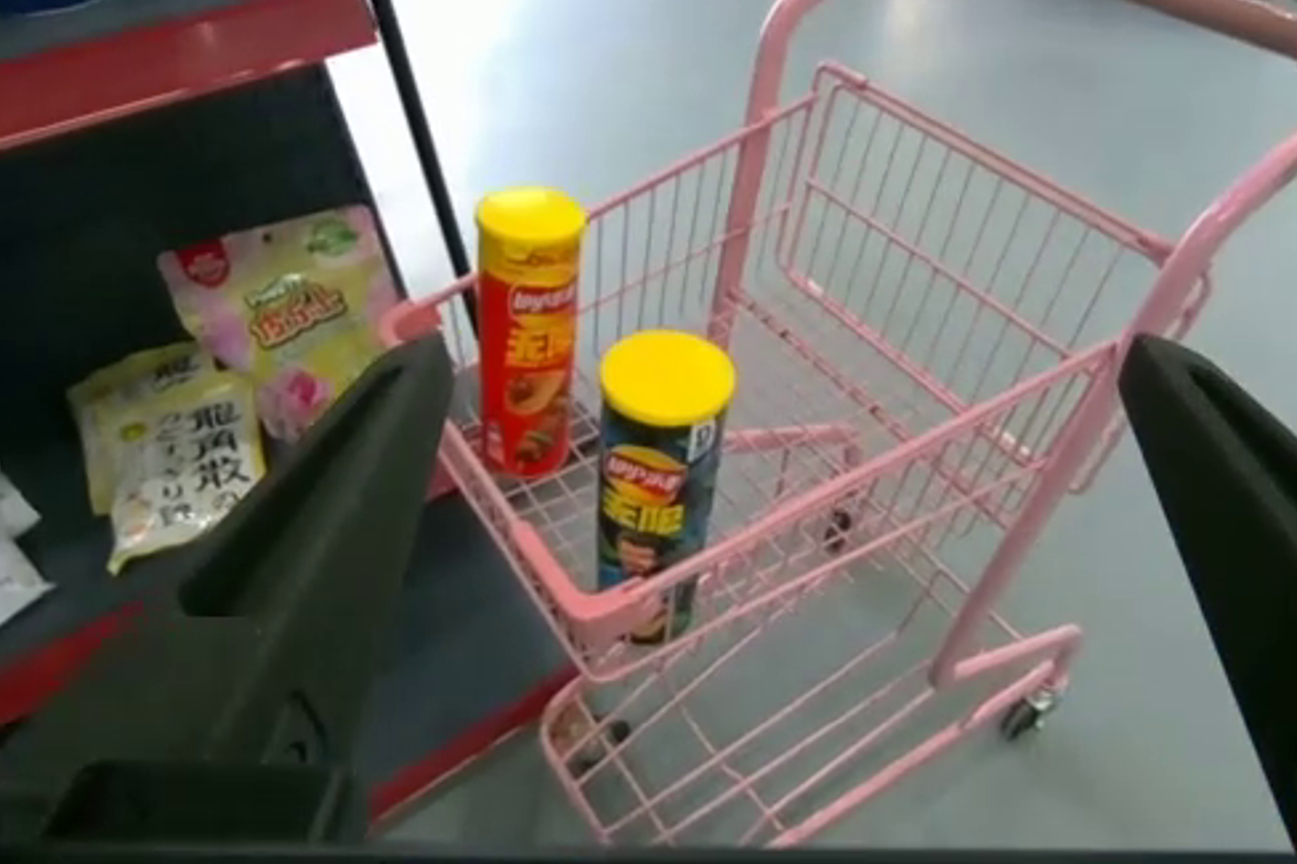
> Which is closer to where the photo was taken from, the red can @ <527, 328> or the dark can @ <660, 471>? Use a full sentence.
From the camera's viewpoint, the closer of the red can @ <527, 328> and the dark can @ <660, 471> is the dark can.
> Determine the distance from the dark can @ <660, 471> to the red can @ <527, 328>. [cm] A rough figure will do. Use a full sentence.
The 3D distance between the dark can @ <660, 471> and the red can @ <527, 328> comes to 18 centimetres.
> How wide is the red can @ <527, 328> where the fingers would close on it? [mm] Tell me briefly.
Measured across, the red can @ <527, 328> comes to 62 millimetres.
